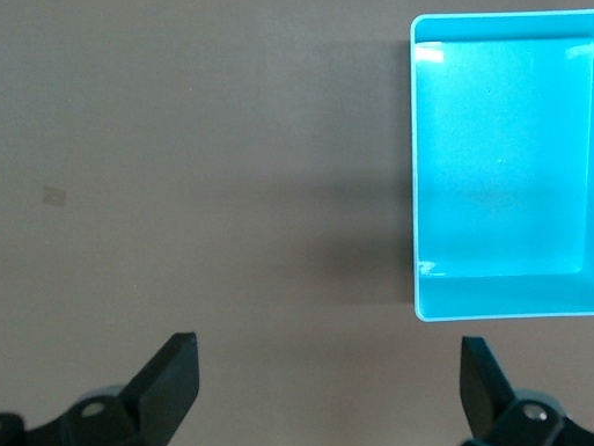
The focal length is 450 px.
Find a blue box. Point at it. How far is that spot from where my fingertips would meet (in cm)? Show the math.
Where the fingertips would meet: at (333, 348), depth ≈ 16.4 cm
Blue box: at (528, 166), depth ≈ 55.4 cm
Forward = object depth − fingertip depth = 55.4 − 16.4 = 39.0 cm
Right of the fingertips ≈ 21.6 cm
Down from the fingertips ≈ -8.3 cm
Distance = √(forward² + right² + down²) = √(39.0² + 21.6² + (-8.3)²) = 45.3 cm
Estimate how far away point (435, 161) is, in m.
0.555
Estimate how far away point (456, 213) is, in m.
0.565
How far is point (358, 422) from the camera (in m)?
0.613
